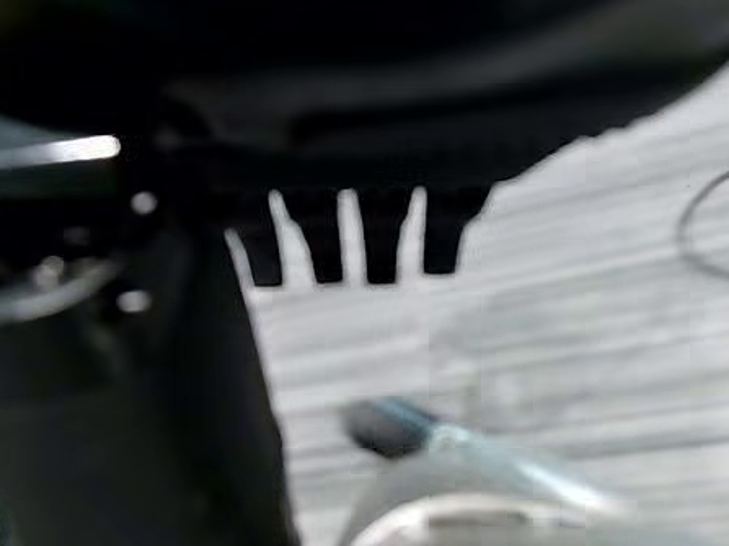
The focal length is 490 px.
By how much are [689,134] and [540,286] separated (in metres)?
0.27

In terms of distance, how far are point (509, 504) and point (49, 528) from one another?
0.405 ft

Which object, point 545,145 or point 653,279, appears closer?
point 545,145

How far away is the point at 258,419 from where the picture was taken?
0.08 m

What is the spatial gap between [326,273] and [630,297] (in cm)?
56.0

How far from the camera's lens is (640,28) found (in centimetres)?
4.6

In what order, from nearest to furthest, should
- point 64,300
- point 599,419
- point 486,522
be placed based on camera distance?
point 64,300 < point 486,522 < point 599,419

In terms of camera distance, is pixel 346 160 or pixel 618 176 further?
pixel 618 176

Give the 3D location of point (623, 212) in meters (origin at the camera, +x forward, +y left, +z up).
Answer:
(0.623, -0.331, 0.077)

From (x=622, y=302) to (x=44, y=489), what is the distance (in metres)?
0.64

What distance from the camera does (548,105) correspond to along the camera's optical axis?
53mm

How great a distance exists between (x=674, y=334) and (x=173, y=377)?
2.085 ft

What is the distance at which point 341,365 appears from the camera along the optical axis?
68.7cm

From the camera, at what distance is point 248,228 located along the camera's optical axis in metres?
0.12

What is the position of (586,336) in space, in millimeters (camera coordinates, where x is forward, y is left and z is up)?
(596, -272, -78)

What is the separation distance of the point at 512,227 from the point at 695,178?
0.23 m

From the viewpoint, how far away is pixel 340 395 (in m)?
0.68

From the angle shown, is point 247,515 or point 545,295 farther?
point 545,295

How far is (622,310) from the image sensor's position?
59.1cm

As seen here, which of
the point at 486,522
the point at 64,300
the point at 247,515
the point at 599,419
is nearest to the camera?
the point at 64,300

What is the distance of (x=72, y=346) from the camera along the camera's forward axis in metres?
0.06

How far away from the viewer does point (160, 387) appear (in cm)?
6.3

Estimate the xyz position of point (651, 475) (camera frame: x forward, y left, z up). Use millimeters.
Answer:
(535, -318, -224)
